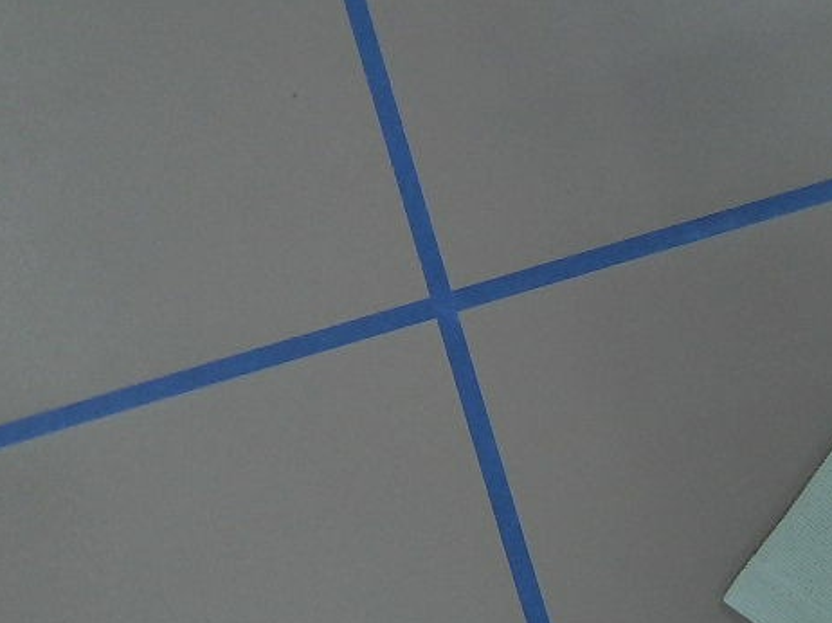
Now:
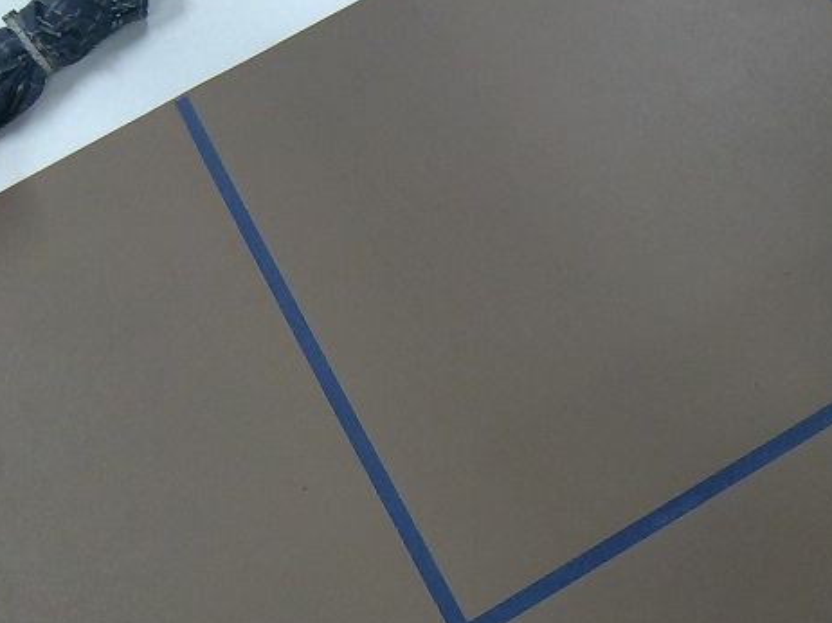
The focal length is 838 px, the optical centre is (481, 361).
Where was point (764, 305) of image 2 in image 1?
out of view
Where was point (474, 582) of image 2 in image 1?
[469, 250]
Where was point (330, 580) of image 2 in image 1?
[306, 208]
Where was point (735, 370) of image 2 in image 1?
[828, 86]
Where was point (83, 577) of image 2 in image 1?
[13, 134]
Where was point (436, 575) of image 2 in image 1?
[429, 231]
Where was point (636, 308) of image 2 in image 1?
out of view
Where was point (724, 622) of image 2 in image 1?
[732, 355]
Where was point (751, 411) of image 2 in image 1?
[831, 138]
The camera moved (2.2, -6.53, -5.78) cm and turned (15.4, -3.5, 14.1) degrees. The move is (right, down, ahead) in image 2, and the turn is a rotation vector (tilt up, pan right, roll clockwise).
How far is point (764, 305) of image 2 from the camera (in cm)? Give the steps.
Same point in image 1: out of view, so can't triangulate
Estimated depth: about 47.4 cm
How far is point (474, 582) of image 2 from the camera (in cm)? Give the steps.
Same point in image 1: (469, 250)
Lens distortion: small
Corrected for the turn = (469, 250) rotated by (-15.4, 3.5, -14.1) degrees = (521, 474)
Disparity in y = 474 - 582 = -108 px
Pixels from centre = 474 - 361 = 113 px
Depth = (focal length * move down - pixels from centre * move ahead) / disparity = (838 * (-6.53) - 113 * (-5.78)) / (-108) = (-5472.14 - (-653.14)) / (-108) = -4819 / (-108) = 44.6 cm
